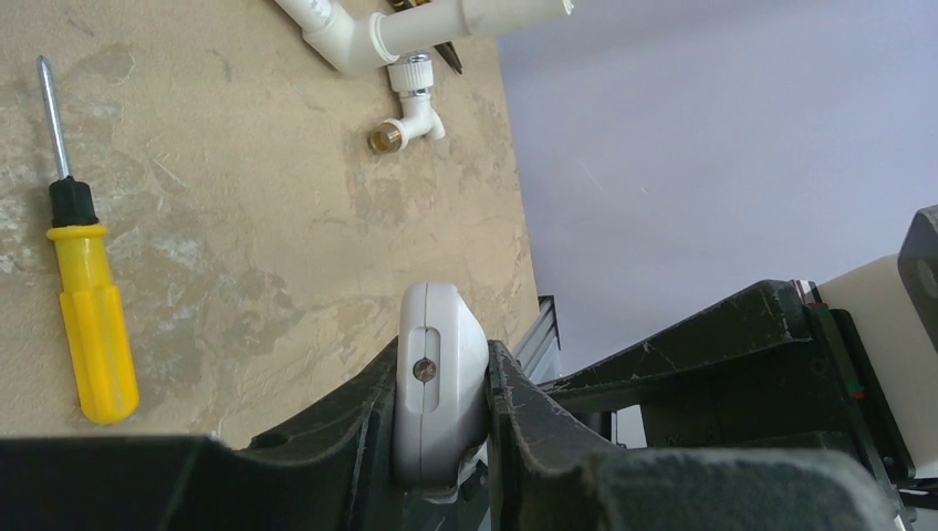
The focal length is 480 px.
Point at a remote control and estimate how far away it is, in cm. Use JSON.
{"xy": [438, 332], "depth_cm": 10.9}
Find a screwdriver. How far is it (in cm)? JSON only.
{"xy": [94, 320], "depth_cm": 18.6}
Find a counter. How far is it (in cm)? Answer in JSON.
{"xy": [243, 221], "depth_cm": 27.1}
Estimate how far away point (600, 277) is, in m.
0.766
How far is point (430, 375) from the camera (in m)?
0.105
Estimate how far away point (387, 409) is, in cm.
9.5
